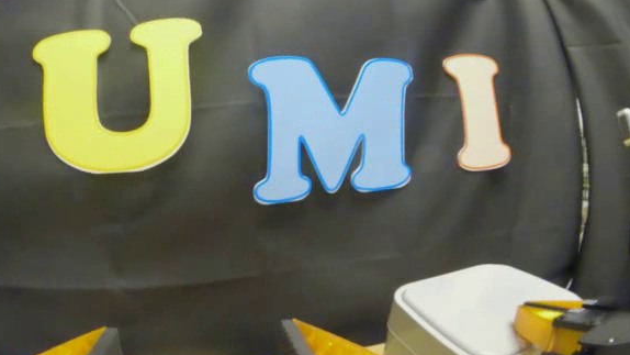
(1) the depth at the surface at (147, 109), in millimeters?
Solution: Approx. 713 mm
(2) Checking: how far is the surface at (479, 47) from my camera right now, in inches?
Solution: Approx. 38.7 in
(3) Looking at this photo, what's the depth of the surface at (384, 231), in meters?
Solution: Approx. 0.911 m
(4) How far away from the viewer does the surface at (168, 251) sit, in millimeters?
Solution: Approx. 738 mm
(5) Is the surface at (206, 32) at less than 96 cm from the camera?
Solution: Yes
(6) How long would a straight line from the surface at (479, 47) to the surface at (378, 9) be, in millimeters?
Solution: Approx. 372 mm
